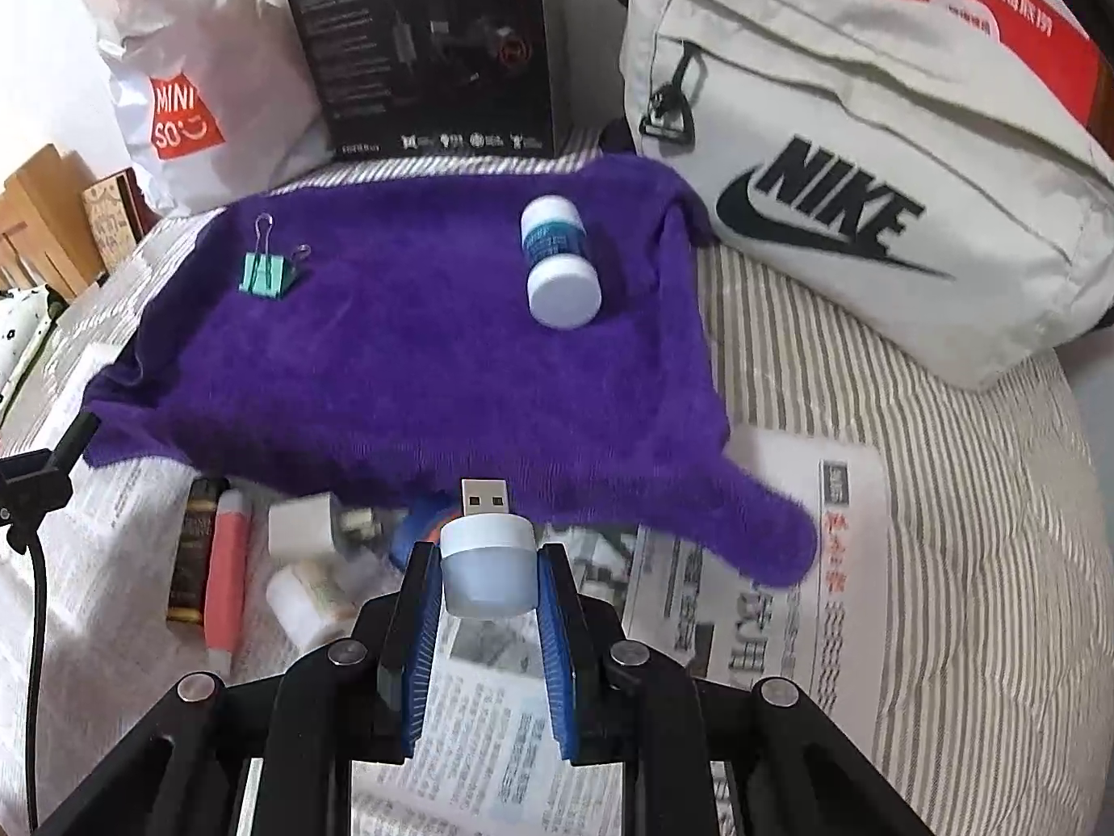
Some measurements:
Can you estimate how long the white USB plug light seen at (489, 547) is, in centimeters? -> Somewhere around 3 cm.
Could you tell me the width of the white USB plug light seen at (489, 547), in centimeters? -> The white USB plug light seen at (489, 547): about 2 cm.
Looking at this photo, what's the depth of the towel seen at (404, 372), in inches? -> Depth: 10 in.
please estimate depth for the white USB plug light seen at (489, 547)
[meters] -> 0.11 m, roughly.
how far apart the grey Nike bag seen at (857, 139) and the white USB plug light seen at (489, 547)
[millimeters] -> Straight line: 263 mm.
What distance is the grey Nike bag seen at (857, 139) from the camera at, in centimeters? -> Roughly 17 cm.
